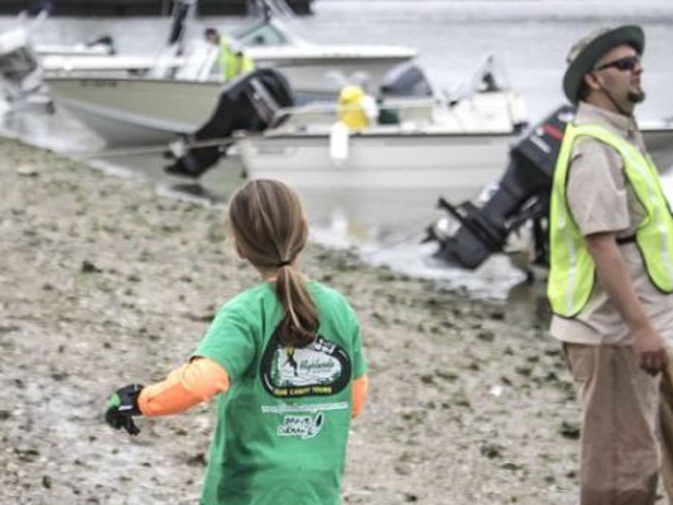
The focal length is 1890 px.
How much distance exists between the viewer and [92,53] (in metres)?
39.7

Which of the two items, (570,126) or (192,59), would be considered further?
(192,59)

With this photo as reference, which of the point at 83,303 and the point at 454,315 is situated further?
the point at 454,315

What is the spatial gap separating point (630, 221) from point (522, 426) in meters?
4.18

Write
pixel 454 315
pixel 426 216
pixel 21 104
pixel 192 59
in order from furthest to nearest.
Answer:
pixel 21 104
pixel 192 59
pixel 426 216
pixel 454 315

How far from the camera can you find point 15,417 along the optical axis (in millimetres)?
9115

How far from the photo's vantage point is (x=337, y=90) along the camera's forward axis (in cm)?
3308

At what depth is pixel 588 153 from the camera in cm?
659

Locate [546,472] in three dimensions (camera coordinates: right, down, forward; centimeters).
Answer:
(105, 110, 947)

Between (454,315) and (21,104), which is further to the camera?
(21,104)

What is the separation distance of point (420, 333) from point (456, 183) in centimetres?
1062

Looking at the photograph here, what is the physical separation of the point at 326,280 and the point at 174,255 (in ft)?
4.56

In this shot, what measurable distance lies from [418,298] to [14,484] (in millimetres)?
8875

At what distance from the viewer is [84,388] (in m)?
9.97

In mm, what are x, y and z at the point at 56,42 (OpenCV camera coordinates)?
(-11465, -8588, 77282)

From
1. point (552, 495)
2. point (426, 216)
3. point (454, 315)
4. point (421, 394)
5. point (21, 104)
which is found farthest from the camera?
point (21, 104)

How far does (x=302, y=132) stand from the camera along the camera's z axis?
79.5 ft

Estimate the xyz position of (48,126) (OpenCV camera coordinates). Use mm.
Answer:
(-5665, -2483, 37122)

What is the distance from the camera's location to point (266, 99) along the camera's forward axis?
25.9 m

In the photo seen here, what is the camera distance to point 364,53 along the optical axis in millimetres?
35625

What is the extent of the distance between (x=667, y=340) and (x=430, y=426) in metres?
3.73

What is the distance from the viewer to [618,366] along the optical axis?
21.8 feet

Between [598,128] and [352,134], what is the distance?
57.8ft
